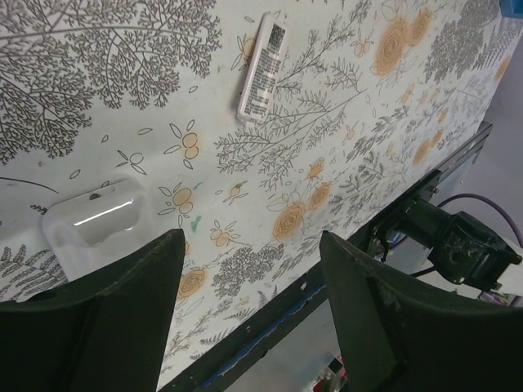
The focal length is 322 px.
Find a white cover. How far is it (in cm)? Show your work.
Location: (262, 69)
Endpoints: (249, 121), (277, 23)
Size in pixels = sqrt((277 - 249)**2 + (121 - 23)**2) = 102 px
Physical size ~ 5.5 cm
Depth = focal length * physical size / size in pixels = 322 * 5.5 / 102 = 17.4 cm
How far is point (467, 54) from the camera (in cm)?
37.6
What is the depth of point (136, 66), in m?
0.141
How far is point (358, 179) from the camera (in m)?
0.349
